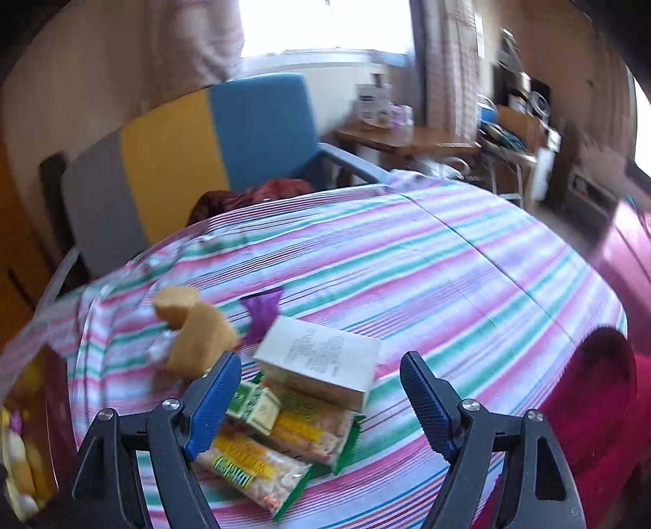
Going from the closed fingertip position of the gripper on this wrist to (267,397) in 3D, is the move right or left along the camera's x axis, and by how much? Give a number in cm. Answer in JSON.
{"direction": "left", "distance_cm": 4.1}

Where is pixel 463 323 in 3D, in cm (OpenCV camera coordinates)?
(16.7, 4.6, 25.4)

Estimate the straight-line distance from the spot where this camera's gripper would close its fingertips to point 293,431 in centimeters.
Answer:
9.7

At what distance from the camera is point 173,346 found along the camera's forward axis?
21.9cm

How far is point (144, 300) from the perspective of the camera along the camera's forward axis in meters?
0.324

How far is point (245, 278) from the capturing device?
35.4 cm

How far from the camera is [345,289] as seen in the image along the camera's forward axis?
1.043ft

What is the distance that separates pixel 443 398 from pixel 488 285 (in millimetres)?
290

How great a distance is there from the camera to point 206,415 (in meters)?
0.073

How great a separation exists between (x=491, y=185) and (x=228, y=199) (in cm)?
161.8

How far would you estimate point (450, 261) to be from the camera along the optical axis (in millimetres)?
335

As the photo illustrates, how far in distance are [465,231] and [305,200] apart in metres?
0.318

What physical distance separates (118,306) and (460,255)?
1.910 ft

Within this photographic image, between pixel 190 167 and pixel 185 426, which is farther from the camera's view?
pixel 190 167

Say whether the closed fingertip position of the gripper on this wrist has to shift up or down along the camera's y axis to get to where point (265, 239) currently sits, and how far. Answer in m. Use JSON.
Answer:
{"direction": "up", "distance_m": 0.112}

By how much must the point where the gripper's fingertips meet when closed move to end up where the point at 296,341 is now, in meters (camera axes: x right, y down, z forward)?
(-0.021, 0.012, 0.077)

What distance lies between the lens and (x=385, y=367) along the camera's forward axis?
0.232 meters

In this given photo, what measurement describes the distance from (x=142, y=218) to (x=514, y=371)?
3.650 ft

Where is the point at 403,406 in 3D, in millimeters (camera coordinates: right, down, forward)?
(75, 111, 197)

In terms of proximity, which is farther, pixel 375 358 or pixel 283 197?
pixel 283 197

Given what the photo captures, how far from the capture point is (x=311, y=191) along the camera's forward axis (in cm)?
78.1

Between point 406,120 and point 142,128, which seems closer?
point 142,128

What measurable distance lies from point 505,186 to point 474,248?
1678 mm

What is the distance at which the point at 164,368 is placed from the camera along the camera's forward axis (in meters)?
0.226

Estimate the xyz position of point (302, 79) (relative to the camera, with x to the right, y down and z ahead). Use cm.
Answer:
(-7.3, -80.8, 74.5)

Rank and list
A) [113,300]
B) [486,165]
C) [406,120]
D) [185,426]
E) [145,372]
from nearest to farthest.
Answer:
[185,426] → [145,372] → [113,300] → [406,120] → [486,165]

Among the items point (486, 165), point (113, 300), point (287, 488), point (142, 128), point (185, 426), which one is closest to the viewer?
point (185, 426)
